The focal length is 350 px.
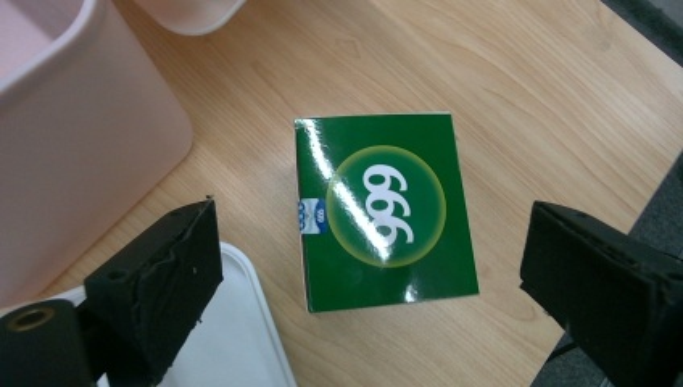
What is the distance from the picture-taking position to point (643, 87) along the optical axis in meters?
0.27

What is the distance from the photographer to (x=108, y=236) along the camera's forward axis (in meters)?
0.21

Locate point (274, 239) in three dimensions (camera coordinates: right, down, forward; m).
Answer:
(-0.042, 0.029, 0.221)

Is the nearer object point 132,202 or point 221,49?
point 132,202

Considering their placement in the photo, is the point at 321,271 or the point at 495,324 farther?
the point at 495,324

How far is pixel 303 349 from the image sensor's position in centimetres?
21.0

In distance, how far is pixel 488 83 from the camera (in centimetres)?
25.9

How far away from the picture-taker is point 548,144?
0.836 ft

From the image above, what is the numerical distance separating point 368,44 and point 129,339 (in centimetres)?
24.2

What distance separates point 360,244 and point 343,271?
13 millimetres

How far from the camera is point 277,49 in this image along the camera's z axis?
246 mm

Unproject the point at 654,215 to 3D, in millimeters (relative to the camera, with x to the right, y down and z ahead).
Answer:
(832, 59, 921)

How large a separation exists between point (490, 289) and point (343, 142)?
14.9 cm

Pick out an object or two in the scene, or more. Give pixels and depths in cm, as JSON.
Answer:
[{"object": "white divided tray", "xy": [244, 339], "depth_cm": 20.7}, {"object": "pink box wall", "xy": [71, 136], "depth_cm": 12.9}]

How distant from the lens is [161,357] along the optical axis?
2.61 inches

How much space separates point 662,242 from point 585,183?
93.6cm

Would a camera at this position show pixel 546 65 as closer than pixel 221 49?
No

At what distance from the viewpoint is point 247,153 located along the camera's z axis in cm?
22.9
